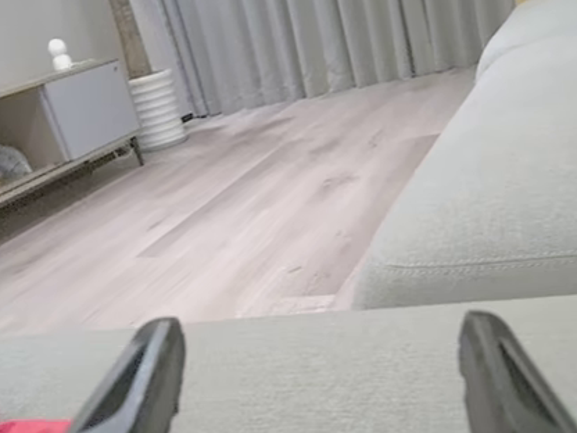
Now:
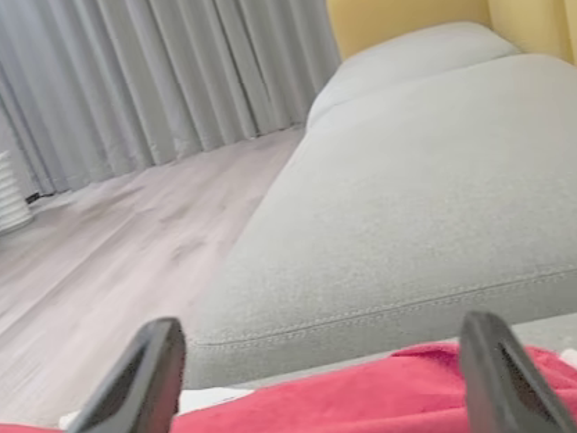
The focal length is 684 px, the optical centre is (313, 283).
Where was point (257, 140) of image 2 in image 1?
[412, 81]
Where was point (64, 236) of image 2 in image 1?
[215, 157]
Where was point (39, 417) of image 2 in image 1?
[189, 321]
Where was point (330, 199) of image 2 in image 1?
[525, 138]
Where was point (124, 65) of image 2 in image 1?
out of view
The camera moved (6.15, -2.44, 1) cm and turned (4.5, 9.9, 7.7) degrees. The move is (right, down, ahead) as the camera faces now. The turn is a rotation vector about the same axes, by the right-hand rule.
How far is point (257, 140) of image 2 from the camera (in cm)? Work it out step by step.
In image 1: (412, 81)
Lens distortion: small
With the camera's turn undone = (412, 81) rotated by (-4.5, -9.9, -7.7) degrees = (269, 136)
Disparity in x = 269 − 257 = 12 px
Pixels from centre = 269 − 313 = -44 px
Depth = (focal length × move right − pixels from centre × move ahead) ÷ disparity = (684 × 6.15 − (-44) × 1) ÷ 12 = (4206.6 − (-44)) ÷ 12 = 4250.6 ÷ 12 = 354.2 cm
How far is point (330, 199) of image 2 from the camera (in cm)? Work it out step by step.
In image 1: (525, 138)
Lens distortion: small
With the camera's turn undone = (525, 138) rotated by (-4.5, -9.9, -7.7) degrees = (383, 179)
Disparity in x = 383 − 330 = 53 px
Pixels from centre = 383 − 313 = 70 px
Depth = (focal length × move right − pixels from centre × move ahead) ÷ disparity = (684 × 6.15 − 70 × 1) ÷ 53 = (4206.6 − 70) ÷ 53 = 4136.6 ÷ 53 = 78.0 cm
